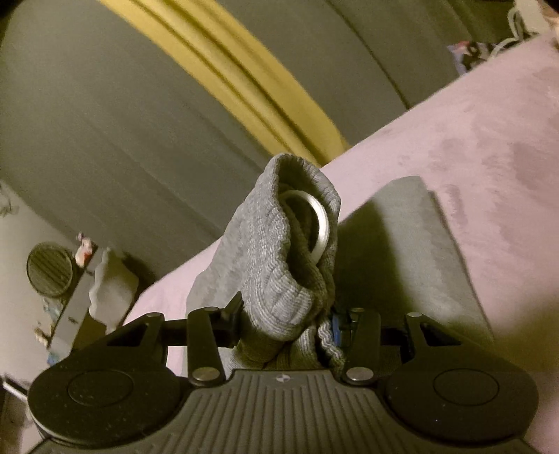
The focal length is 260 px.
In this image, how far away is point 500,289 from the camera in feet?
0.516

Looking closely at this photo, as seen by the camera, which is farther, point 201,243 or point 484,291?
point 201,243

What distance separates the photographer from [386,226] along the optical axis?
8.92 inches

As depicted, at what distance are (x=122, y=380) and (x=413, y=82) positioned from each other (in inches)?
47.80

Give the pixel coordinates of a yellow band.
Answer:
[238,70]

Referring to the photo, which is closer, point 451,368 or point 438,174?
point 451,368

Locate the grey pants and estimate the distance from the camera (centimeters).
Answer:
(402, 244), 20.8 centimeters

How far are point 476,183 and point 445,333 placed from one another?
0.232 m

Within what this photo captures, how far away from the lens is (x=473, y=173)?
227 millimetres

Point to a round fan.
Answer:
[49,276]

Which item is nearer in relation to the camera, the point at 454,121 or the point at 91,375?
the point at 91,375

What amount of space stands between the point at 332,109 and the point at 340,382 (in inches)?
43.73

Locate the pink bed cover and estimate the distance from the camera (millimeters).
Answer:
[472, 140], 244 millimeters

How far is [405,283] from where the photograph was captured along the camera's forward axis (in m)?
0.194

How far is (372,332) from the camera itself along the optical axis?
7.9 centimetres

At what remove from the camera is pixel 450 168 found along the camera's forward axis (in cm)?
25.6

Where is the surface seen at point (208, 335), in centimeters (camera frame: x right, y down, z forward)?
(-2.5, 2.9, 7.9)

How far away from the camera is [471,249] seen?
192mm

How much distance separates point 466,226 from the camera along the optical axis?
0.676 feet

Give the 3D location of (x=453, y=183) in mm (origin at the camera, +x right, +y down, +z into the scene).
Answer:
(190, -70, 244)

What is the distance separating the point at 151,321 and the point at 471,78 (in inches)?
21.10
